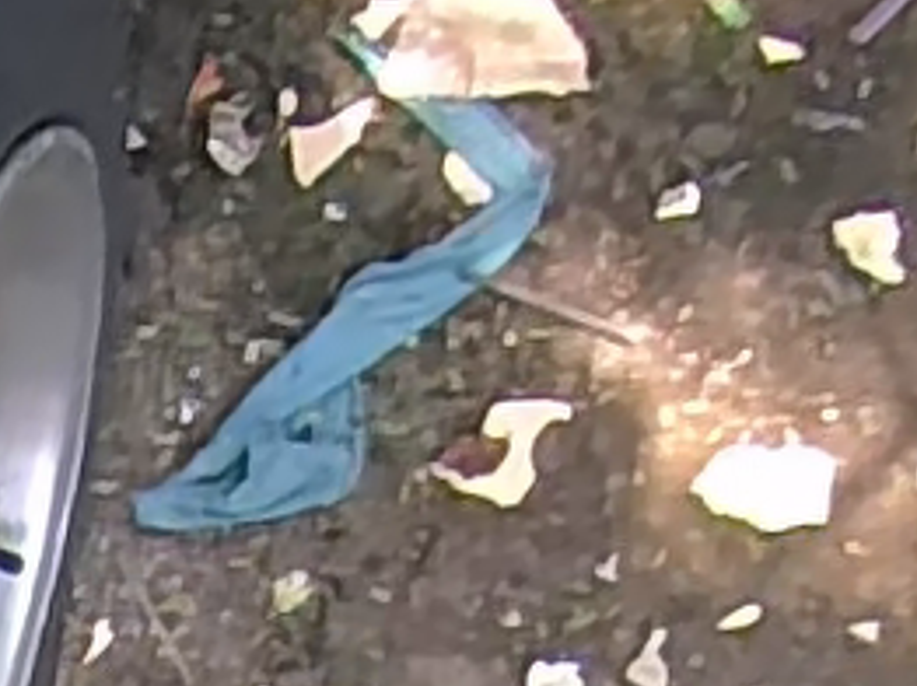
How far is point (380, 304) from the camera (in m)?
1.01
